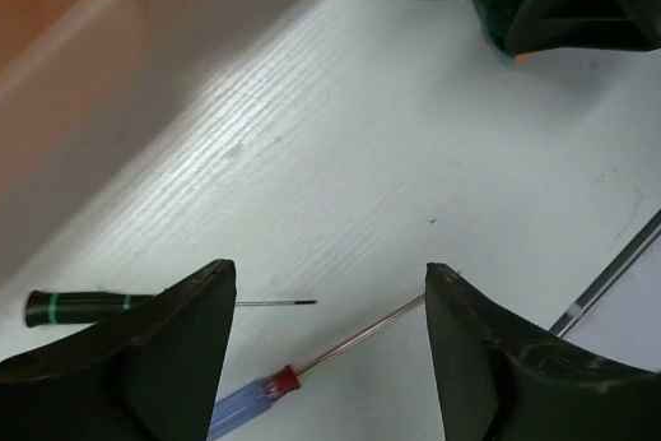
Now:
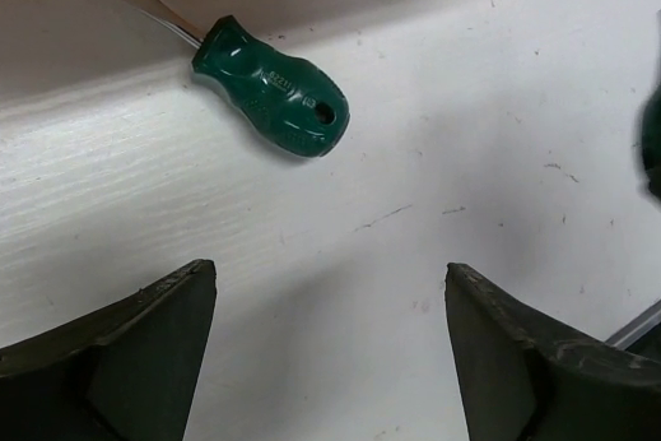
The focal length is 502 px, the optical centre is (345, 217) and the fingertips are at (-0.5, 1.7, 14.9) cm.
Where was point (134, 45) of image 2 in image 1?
out of view
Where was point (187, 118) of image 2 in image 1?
out of view
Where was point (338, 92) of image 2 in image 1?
out of view
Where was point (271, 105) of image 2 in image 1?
out of view
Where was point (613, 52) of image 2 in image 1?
out of view
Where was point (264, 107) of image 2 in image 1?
out of view
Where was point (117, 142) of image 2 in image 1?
[319, 37]
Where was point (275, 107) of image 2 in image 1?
out of view
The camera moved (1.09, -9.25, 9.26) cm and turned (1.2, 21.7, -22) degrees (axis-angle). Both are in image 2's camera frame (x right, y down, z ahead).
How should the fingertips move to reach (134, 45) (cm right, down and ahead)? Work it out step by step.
Same point in image 1: out of view, so can't triangulate
Depth: about 17.8 cm
Right of the camera: about -7.6 cm
Down from the camera: about -6.2 cm
Offset = (right, down, depth) - fingertips = (-7.6, -6.2, 17.8) - (-0.5, 1.7, 14.9) = (-7.1, -7.9, 2.9) cm
Between the fingers? no
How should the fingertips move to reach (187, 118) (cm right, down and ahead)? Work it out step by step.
Same point in image 1: out of view, so can't triangulate
Depth: about 19.1 cm
Right of the camera = (x - centre x) * depth / focal length = (187 - 345) * 19.1 / 502 = -6.0 cm
Down from the camera = (y - centre y) * depth / focal length = (118 - 217) * 19.1 / 502 = -3.8 cm
Offset = (right, down, depth) - fingertips = (-6.0, -3.8, 19.1) - (-0.5, 1.7, 14.9) = (-5.5, -5.5, 4.2) cm
Between the fingers? no
